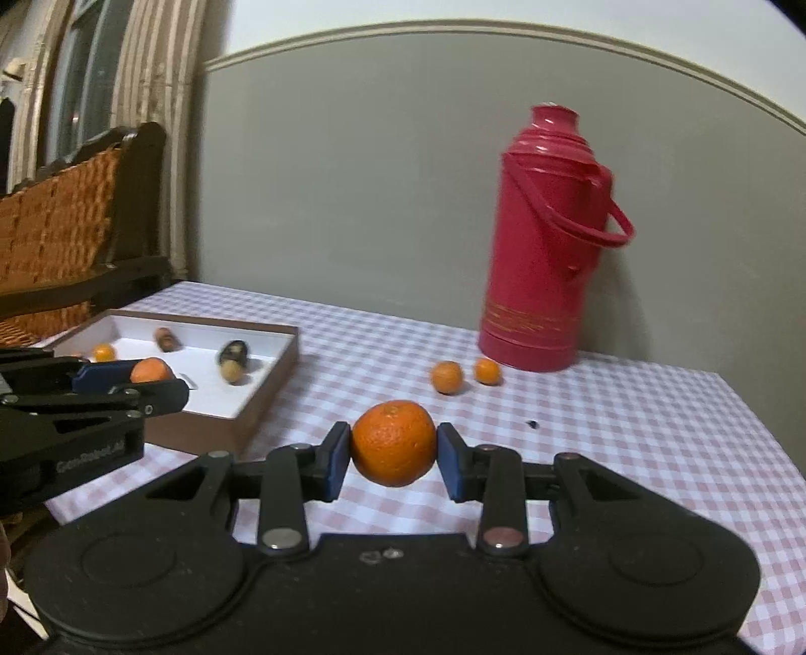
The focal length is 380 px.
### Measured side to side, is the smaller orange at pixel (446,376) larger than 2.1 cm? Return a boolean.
True

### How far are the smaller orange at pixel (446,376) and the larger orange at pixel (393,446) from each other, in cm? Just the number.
28.8

